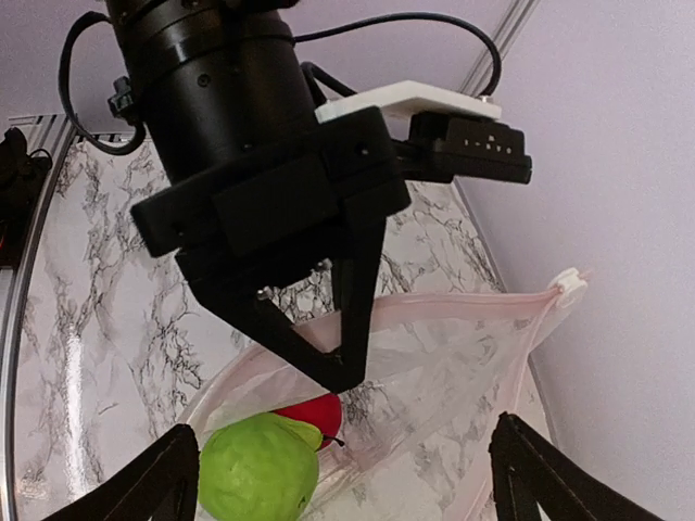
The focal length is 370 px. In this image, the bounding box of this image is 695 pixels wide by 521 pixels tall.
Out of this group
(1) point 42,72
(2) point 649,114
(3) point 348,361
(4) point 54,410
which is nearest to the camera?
(3) point 348,361

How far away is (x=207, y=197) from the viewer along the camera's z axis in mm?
89

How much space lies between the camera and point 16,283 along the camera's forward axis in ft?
1.155

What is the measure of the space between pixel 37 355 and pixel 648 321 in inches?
29.40

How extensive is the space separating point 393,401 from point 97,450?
34.7 cm

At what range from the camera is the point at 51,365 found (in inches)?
12.78

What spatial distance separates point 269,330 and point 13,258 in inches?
18.55

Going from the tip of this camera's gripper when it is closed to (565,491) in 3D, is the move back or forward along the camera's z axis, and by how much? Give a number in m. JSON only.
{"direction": "back", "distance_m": 0.039}

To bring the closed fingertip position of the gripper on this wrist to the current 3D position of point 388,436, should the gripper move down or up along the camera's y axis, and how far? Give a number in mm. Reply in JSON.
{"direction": "down", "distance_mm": 160}

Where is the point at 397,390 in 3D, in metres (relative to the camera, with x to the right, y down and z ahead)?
(0.074, 0.165, 0.442)

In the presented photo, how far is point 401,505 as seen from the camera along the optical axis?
0.362 meters

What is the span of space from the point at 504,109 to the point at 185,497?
0.710 meters

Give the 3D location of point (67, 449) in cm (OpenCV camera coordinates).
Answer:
(-28.4, 20.2, 28.5)

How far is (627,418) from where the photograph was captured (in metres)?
0.371

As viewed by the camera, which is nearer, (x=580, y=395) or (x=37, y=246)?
(x=37, y=246)

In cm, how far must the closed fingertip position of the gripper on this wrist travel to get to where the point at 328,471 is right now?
32.8

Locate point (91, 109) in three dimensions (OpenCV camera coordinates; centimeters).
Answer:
(-43.7, -26.3, 52.8)

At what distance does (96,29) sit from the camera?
1.381 feet

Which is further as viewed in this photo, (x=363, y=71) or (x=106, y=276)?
(x=363, y=71)

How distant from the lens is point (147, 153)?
52.7cm

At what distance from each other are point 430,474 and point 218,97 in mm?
451

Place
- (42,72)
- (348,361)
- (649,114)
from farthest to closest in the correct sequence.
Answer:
1. (42,72)
2. (649,114)
3. (348,361)

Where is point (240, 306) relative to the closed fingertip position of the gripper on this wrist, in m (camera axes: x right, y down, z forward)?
(-0.033, -0.036, 0.023)

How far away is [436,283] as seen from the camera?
0.554 metres

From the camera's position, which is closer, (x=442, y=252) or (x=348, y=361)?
(x=348, y=361)

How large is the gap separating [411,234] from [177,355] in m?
0.392

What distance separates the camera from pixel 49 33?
1.285ft
